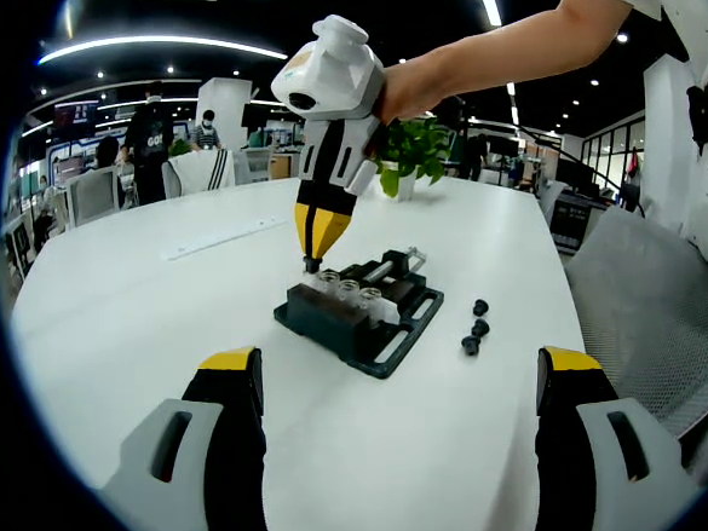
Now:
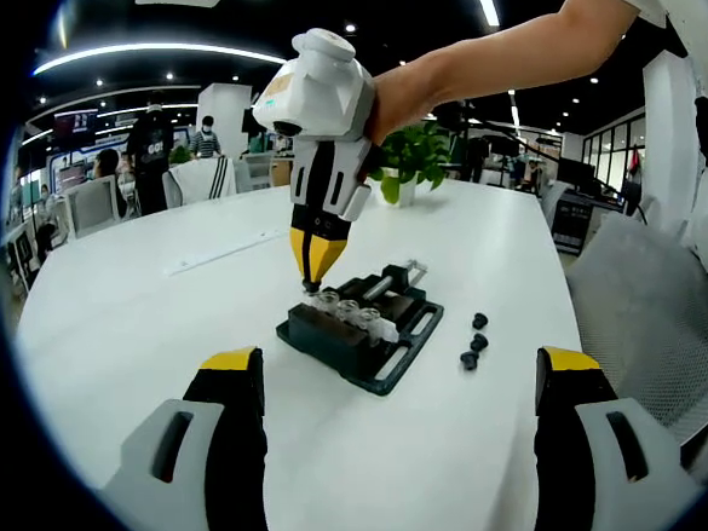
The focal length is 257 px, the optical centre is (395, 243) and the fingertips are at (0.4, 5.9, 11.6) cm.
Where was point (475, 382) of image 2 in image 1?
[476, 367]
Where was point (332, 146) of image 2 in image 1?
[342, 124]
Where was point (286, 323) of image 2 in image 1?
[284, 305]
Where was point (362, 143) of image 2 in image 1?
[371, 119]
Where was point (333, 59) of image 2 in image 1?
[349, 39]
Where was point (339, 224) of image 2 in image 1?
[344, 197]
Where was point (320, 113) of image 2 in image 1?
[333, 86]
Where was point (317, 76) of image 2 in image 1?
[334, 53]
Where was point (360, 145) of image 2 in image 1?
[368, 121]
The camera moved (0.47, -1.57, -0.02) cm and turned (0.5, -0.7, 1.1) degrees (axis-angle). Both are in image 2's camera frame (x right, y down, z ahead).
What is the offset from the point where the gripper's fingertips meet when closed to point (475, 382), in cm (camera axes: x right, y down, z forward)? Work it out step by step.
Same point in image 1: (476, 367)
Lens distortion: too large to triangulate
Estimated depth ≈ 20.2 cm
Right of the camera ≈ 7.4 cm
Down from the camera ≈ 12.8 cm
From the fingertips = (right, down, depth) − fingertips = (7.4, 12.8, 20.2) − (0.4, 5.9, 11.6) = (7.0, 6.9, 8.6) cm
Would closing now pinch that exact spot? no
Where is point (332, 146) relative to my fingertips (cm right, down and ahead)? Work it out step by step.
Same point in image 1: (342, 124)
Lens distortion: too large to triangulate
Estimated depth ≈ 21.1 cm
Right of the camera ≈ -5.6 cm
Down from the camera ≈ -8.5 cm
From the fingertips = (right, down, depth) − fingertips = (-5.6, -8.5, 21.1) − (0.4, 5.9, 11.6) = (-6.0, -14.4, 9.5) cm
Would closing now pinch that exact spot? no
